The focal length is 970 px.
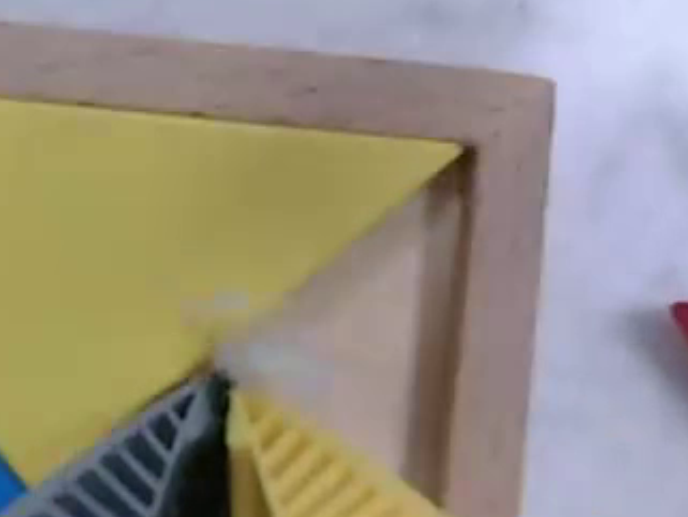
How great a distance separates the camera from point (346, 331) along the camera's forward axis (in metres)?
0.126

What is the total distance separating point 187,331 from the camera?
0.117m

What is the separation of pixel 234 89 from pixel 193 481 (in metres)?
0.048

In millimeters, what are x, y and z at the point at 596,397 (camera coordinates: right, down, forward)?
(33, 18, 130)

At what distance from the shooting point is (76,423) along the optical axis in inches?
4.55

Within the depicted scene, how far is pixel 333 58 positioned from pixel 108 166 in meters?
0.031

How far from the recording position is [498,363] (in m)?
0.122

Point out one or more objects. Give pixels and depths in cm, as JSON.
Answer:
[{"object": "yellow triangle", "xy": [71, 241], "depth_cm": 11.7}, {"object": "tray", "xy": [506, 262], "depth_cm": 12.2}]

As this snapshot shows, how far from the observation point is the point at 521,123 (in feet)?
0.401

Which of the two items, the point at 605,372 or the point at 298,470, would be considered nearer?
the point at 298,470

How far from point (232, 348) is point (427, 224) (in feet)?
0.099

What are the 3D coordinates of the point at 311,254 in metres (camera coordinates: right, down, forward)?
(-0.004, -0.001, 0.119)

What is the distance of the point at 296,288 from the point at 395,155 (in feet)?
0.071

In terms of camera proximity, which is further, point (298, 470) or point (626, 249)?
point (626, 249)

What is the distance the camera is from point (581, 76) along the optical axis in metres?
0.132

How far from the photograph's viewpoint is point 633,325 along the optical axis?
131 millimetres

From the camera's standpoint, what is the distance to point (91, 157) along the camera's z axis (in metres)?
0.118

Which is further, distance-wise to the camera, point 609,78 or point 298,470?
point 609,78
